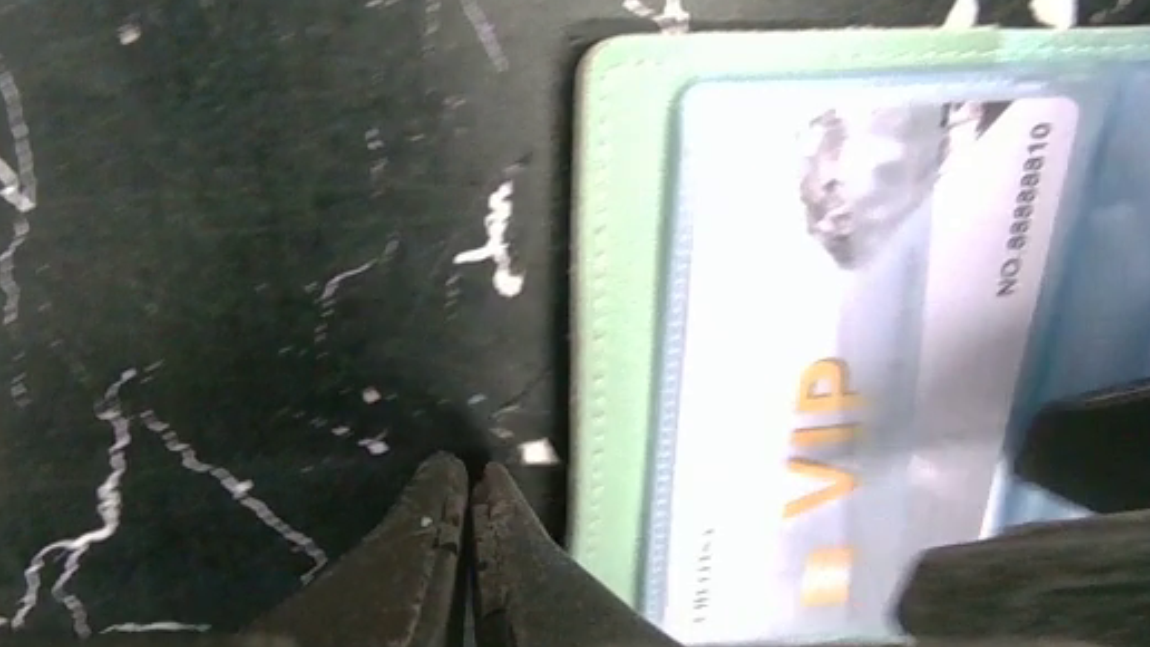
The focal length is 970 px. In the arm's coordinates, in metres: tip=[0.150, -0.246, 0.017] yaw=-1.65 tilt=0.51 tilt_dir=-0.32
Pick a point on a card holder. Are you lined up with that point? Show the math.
Card holder: pixel (1131, 201)
Where the gripper would land: (462, 476)
Error right in the picture ≈ 0.096 m
Error up in the picture ≈ 0.044 m
Picture right, in the arm's axes = (cos(yaw), sin(yaw)) = (cos(-1.65), sin(-1.65)) = (-0.079, -0.997)
Picture up, in the arm's axes = (-sin(yaw), cos(yaw)) = (0.997, -0.079)
Move = error right × picture right + error up × picture up = 0.096 × (-0.079, -0.997) + 0.044 × (0.997, -0.079) = (0.036, -0.099) m
Target = tip + move = (0.150, -0.246) + (0.036, -0.099) = (0.186, -0.345) m
Length of the move = √(0.036² + (-0.099)²) = 0.105 m
Lined up (within 0.02 m)? 0.105 ≥ 0.02, so no
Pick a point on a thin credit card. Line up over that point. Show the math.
Thin credit card: pixel (868, 199)
Where the gripper would land: (462, 476)
Error right in the picture ≈ 0.056 m
Error up in the picture ≈ 0.045 m
Picture right, in the arm's axes = (cos(yaw), sin(yaw)) = (cos(-1.65), sin(-1.65)) = (-0.079, -0.997)
Picture up, in the arm's axes = (-sin(yaw), cos(yaw)) = (0.997, -0.079)
Move = error right × picture right + error up × picture up = 0.056 × (-0.079, -0.997) + 0.045 × (0.997, -0.079) = (0.040, -0.059) m
Target = tip + move = (0.150, -0.246) + (0.040, -0.059) = (0.190, -0.305) m
Length of the move = √(0.040² + (-0.059)²) = 0.071 m
Lined up to begin with (within 0.02 m)? 0.071 ≥ 0.02, so no
